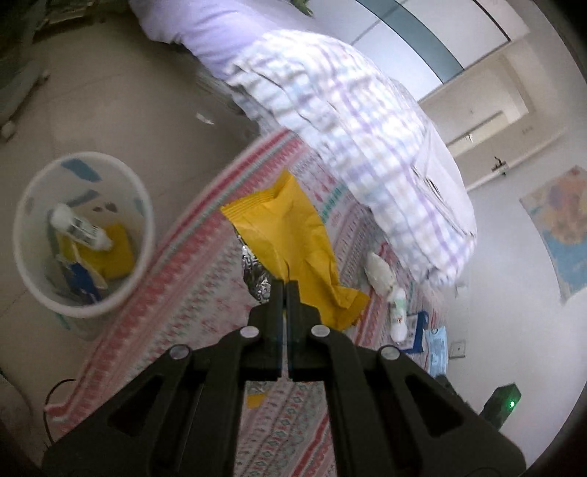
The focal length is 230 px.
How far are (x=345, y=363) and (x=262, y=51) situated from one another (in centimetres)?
47.8

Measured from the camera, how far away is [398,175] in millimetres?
348

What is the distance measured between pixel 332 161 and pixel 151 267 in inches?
12.40

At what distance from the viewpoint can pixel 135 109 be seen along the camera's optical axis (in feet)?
1.670

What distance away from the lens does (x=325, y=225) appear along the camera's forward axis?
34.3 cm

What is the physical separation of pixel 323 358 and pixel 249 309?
16.6 cm

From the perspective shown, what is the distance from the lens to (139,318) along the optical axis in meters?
0.159

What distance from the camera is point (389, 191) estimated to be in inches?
14.00

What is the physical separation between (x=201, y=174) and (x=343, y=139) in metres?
0.412

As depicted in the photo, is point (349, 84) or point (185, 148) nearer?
point (349, 84)

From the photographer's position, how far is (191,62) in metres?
0.712

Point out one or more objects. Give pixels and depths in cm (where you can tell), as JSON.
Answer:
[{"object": "white plastic bag", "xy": [378, 273], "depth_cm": 33.9}, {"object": "checked quilt", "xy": [349, 121], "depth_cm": 35.6}, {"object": "small bottle", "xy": [398, 311], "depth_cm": 34.2}, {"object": "white trash bin", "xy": [82, 235]}, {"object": "yellow snack bag", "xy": [289, 235]}, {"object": "patterned bedsheet", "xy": [206, 278], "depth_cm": 21.0}]

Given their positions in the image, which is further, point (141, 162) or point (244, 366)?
point (141, 162)

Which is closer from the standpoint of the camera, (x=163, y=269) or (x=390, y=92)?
(x=163, y=269)

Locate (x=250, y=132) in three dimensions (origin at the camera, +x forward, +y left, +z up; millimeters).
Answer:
(771, 131, 376)

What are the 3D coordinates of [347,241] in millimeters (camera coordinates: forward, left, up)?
(360, -102, -14)

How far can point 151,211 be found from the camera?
20.7 centimetres

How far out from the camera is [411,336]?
1.079 feet
